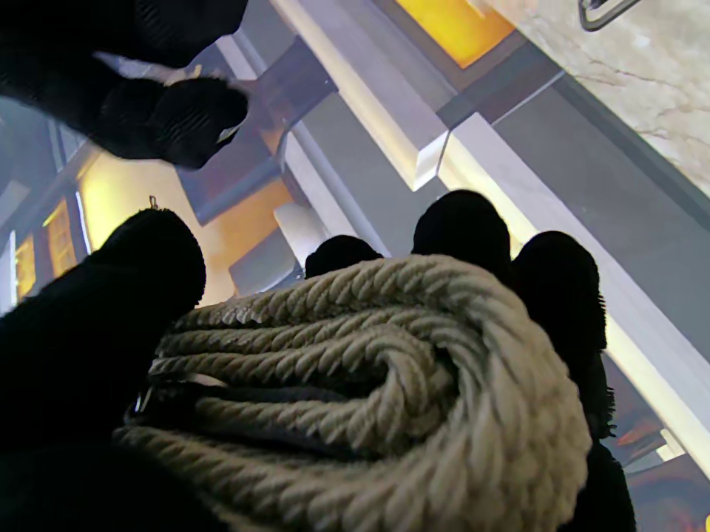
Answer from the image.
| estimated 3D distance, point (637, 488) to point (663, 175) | 25.3 centimetres |
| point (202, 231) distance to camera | 54.3 centimetres |
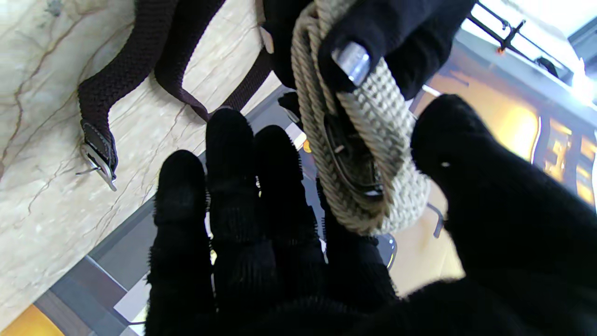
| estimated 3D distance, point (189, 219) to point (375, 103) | 8.0 centimetres |
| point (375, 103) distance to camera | 9.2 centimetres |
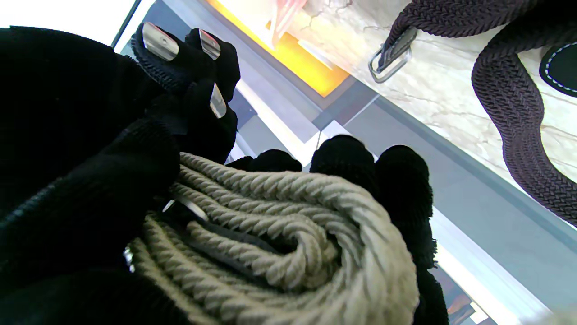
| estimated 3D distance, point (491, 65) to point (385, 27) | 12.9 centimetres |
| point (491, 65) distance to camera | 14.0 centimetres |
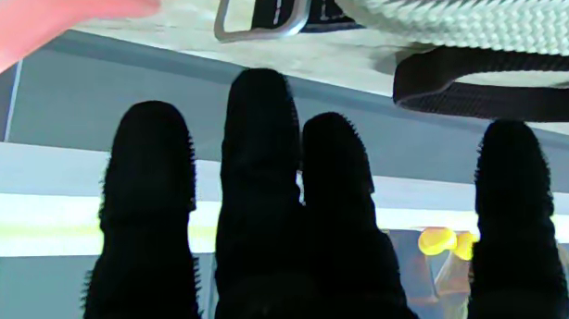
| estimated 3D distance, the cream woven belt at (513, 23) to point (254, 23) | 9.8 centimetres |
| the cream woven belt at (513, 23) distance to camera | 14.6 centimetres |
